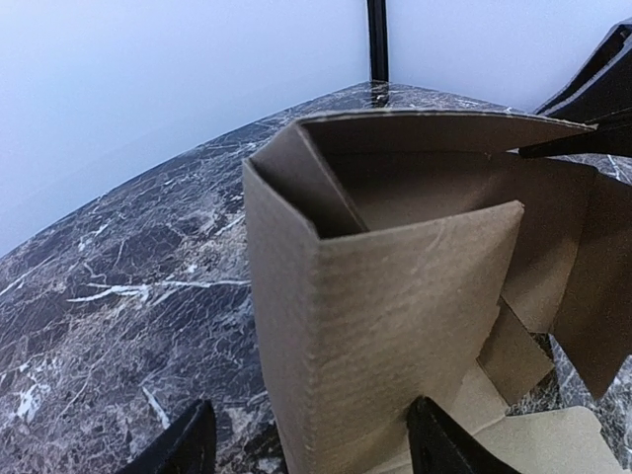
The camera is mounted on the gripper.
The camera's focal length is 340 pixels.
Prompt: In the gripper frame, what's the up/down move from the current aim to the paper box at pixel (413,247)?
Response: In the end effector frame, the vertical misalignment between the approach axis and the paper box is 6.0 cm up.

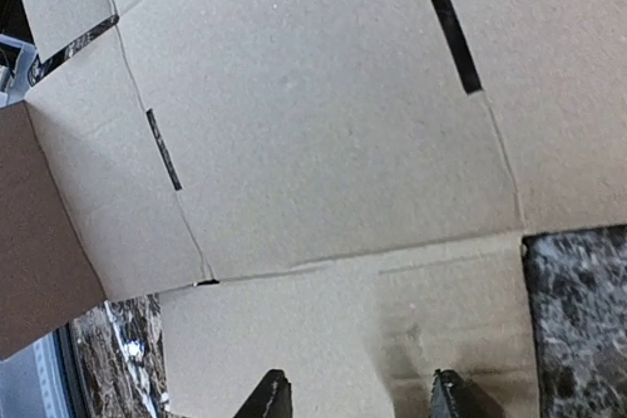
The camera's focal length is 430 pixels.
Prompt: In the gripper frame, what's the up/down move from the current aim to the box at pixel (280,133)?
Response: In the end effector frame, the vertical misalignment between the approach axis and the box is 4.6 cm up.

